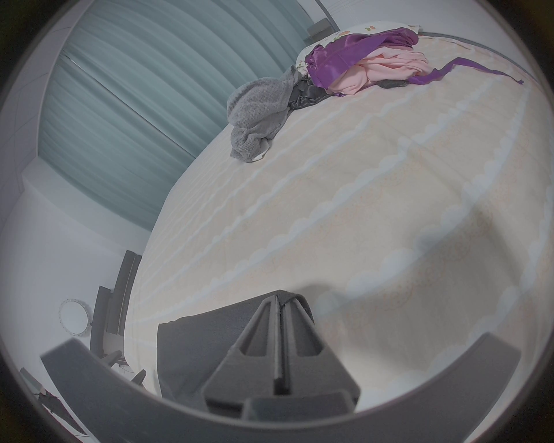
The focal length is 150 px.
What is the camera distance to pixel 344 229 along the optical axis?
12.1 cm

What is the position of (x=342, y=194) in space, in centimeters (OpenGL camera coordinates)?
(6.4, 2.7, -13.8)

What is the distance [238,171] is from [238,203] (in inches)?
4.35

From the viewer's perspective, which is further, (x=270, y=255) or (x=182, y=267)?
(x=182, y=267)

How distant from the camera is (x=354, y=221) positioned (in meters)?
0.12

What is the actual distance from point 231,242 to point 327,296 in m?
0.15

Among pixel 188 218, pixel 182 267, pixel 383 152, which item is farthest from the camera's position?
pixel 188 218

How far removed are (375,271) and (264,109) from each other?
0.36m

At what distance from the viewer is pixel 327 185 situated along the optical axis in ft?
0.50

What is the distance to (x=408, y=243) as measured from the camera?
85 millimetres

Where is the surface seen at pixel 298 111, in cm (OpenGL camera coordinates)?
(5.2, 26.2, -30.3)

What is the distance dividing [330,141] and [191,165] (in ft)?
4.14

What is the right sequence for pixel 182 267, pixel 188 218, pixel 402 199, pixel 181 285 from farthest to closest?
pixel 188 218 → pixel 182 267 → pixel 181 285 → pixel 402 199

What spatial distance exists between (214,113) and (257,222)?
57.92 inches

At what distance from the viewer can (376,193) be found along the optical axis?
0.12 metres

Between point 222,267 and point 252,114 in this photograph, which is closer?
point 222,267

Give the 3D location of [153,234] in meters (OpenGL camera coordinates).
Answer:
(-0.777, -0.080, -0.779)

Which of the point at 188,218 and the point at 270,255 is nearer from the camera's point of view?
the point at 270,255

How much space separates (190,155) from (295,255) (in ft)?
5.60

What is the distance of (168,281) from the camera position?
0.995 feet

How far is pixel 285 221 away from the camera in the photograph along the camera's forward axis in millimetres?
167

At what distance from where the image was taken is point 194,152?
1356mm

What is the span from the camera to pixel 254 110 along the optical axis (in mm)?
275
